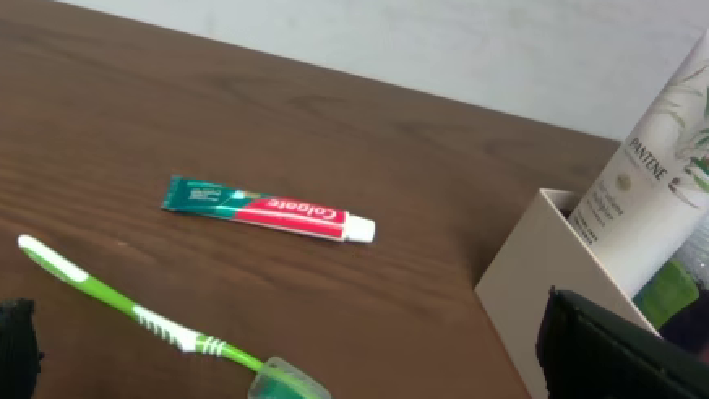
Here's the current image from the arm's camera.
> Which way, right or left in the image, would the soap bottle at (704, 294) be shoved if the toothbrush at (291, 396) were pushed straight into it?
right
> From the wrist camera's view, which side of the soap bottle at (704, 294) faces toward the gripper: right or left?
left
